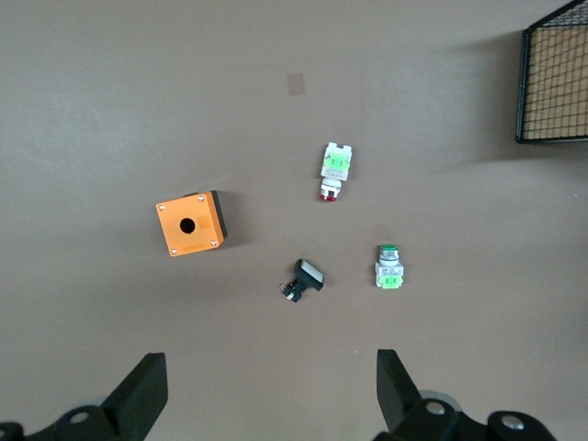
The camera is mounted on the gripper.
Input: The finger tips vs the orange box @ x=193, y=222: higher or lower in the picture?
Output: Lower.
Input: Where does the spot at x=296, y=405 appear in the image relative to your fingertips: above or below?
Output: Below.
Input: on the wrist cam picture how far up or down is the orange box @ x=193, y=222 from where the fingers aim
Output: 1.4 in up.
